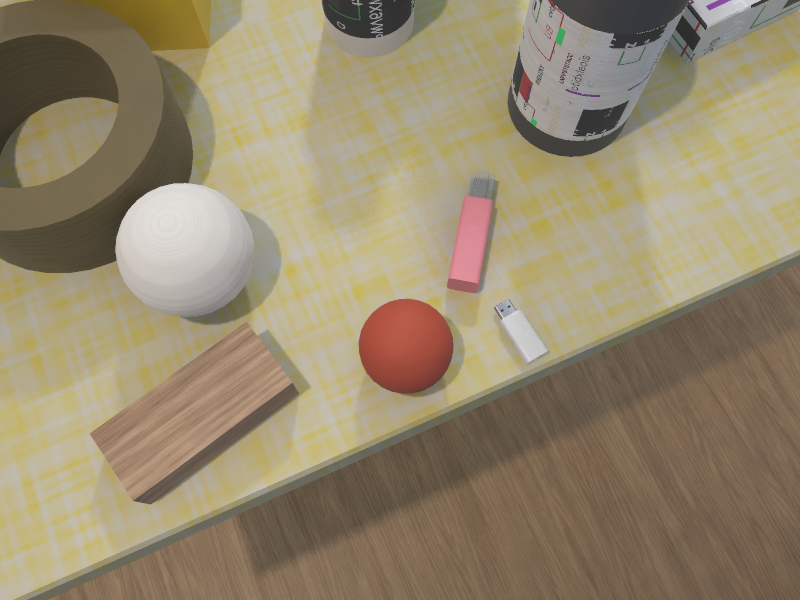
Would you say point 630,306 lies more than 60 centimeters from where the camera is? Write 1 for yes and 0 for no.
Answer: 0
Which is the more faraway one, the ball at 406,346 or point 230,78?
Answer: Point 230,78.
Give the depth of the plug at 472,233 relative to the camera. Give it in cm.
Answer: 33.6 centimeters.
Check whether point 277,375 lies at a greater depth than point 765,352. Write 1 for yes and 0 for no.
Answer: 0
i need the depth for point 468,271
Give it in cm.
Answer: 33.0 centimeters.
Does the gap between the lens and point 227,379 exceed 70 centimeters? Write 1 for yes and 0 for no.
Answer: 0
How far into the scene is point 103,158, counting from the camera (cm)?
Answer: 31.0 centimeters.
What's the spatial distance between the plug at 472,233 and the ball at 406,346 (cm)?
Answer: 7.2 centimeters.
